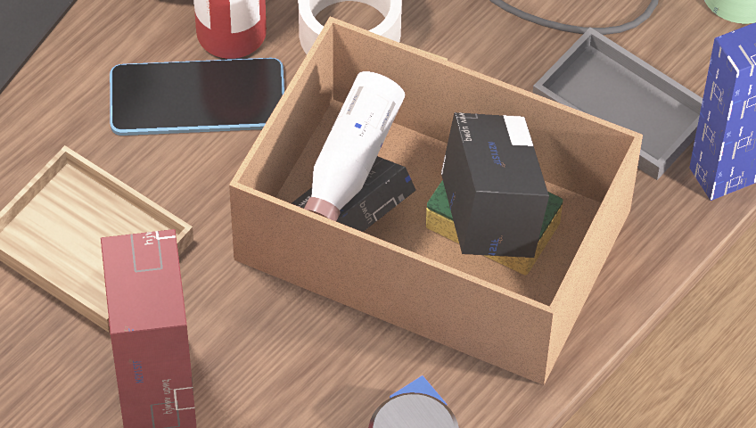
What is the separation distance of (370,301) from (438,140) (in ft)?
0.644

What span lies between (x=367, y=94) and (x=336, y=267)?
0.509 ft

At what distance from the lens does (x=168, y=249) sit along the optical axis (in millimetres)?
2175

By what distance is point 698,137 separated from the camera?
2.386 m

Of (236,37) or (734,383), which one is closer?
(236,37)

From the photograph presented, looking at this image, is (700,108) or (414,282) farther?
(700,108)

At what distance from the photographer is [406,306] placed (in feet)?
7.562

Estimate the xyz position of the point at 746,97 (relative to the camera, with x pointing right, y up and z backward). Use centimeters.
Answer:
(31.7, 10.0, -229.2)

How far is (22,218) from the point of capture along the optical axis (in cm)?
239.3

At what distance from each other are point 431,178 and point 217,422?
0.312 meters

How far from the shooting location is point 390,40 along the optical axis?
236.1 centimetres

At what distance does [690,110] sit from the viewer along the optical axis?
2.467m

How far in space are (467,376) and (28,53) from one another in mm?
527

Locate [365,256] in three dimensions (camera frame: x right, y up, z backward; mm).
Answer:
(-11, -36, -2269)

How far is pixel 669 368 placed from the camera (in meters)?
3.263

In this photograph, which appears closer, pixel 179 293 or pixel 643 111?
pixel 179 293

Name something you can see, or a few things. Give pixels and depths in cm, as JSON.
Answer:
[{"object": "box", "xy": [149, 330], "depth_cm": 213.3}, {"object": "tray", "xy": [625, 97], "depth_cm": 247.4}]

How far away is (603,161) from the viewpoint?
7.732 ft
